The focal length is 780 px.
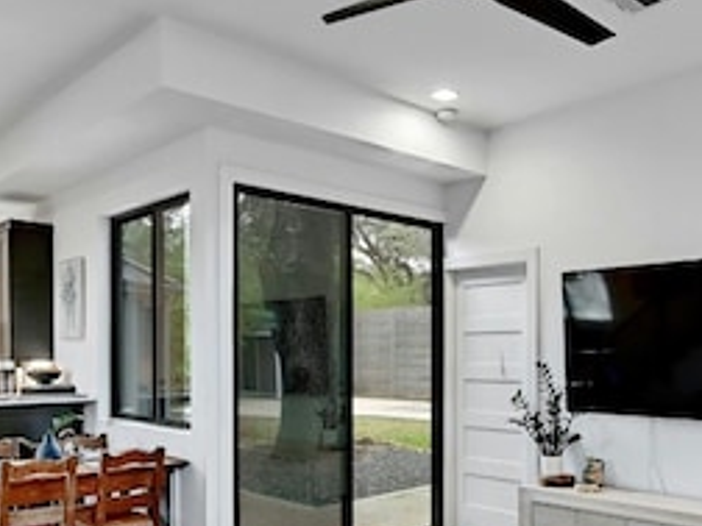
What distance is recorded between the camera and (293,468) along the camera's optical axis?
480cm

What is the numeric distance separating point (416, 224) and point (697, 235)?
204 centimetres

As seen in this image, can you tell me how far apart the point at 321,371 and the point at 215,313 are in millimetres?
844

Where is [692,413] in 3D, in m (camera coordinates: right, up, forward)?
(1.87, -0.82, 4.00)

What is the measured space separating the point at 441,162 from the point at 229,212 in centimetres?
144

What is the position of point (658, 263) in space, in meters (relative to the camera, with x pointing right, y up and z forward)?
(1.77, 0.00, 4.30)

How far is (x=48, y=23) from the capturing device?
411 centimetres

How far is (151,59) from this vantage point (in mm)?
3973

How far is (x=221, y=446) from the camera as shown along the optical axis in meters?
4.40

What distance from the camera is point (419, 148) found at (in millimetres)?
5012

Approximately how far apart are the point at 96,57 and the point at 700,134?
10.6 feet

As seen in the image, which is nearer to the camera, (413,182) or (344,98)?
(344,98)

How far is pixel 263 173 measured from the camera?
4.71 meters

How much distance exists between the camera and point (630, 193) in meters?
4.53

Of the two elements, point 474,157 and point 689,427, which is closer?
point 689,427

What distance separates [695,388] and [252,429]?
8.31 ft

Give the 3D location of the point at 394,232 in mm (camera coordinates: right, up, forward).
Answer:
(331, 189, 5503)

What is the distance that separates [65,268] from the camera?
20.3 ft

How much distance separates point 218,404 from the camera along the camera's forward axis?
14.5ft

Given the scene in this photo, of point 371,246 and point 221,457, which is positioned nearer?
point 221,457

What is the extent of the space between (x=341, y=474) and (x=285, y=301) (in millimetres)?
1169
